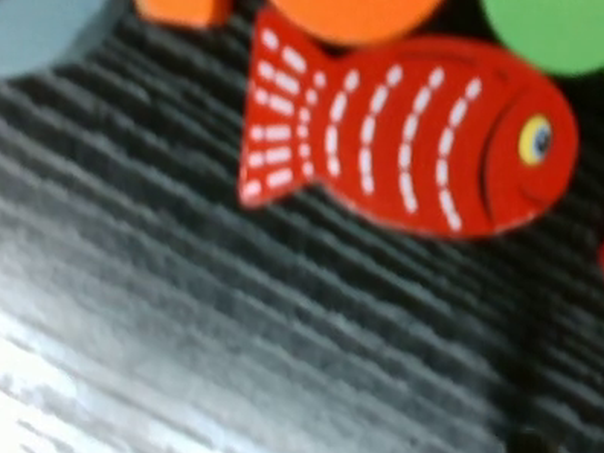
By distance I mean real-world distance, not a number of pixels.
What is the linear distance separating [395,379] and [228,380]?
2.5 centimetres

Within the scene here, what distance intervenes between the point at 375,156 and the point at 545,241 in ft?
0.099

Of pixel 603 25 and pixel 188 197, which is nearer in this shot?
pixel 603 25

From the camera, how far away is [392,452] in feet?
0.447

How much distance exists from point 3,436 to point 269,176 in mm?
61

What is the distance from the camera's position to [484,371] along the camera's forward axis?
13.2 cm

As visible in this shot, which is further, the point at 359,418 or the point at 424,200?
the point at 359,418

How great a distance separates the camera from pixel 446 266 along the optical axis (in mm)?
128

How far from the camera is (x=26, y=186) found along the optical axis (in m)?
0.130

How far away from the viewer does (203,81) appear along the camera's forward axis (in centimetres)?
12.4

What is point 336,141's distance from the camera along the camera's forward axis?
0.367ft

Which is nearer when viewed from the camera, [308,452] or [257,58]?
[257,58]

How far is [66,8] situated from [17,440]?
0.066m

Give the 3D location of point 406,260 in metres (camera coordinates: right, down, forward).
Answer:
(0.015, 0.005, 0.128)

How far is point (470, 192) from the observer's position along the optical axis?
112 mm

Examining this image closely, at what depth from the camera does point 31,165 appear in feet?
0.424

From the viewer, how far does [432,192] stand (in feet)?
0.368

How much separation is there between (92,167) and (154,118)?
1.1 cm

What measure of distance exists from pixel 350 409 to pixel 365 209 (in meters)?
0.036

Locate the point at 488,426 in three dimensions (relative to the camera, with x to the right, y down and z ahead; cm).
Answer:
(2.7, 2.9, 13.4)

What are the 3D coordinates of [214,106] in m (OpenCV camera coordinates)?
(-0.012, -0.016, 0.125)
